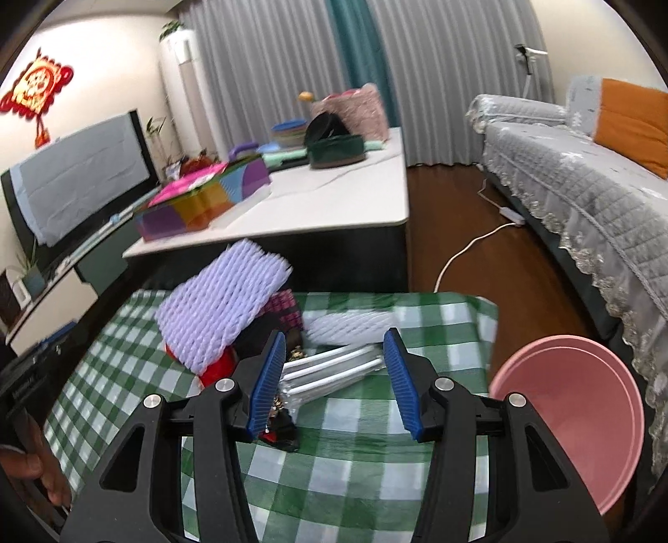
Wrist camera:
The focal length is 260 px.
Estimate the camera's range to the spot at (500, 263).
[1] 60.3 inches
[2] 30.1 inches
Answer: [2]
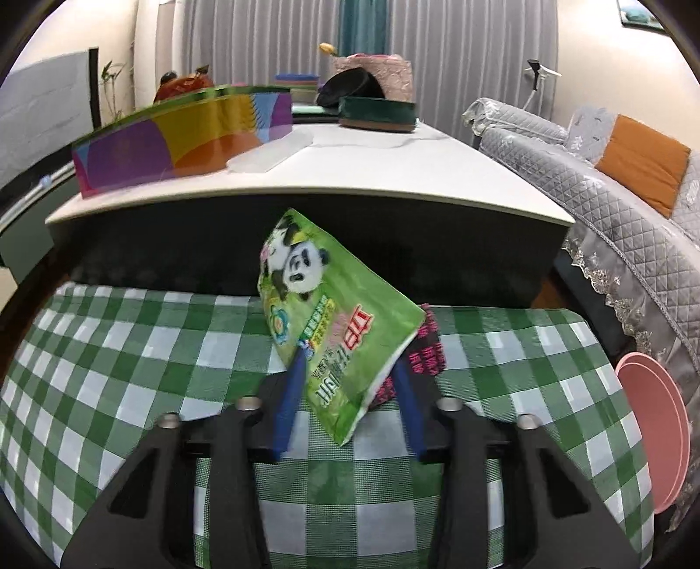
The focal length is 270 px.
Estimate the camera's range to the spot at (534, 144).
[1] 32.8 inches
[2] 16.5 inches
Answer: [1]
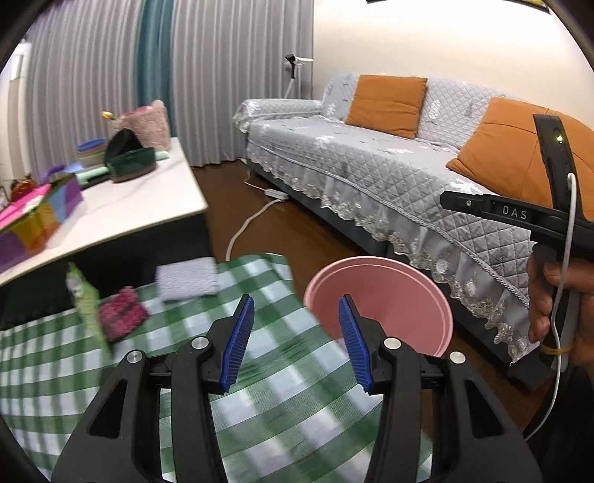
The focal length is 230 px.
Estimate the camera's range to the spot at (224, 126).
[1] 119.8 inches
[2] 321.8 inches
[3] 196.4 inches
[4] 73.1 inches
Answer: [4]
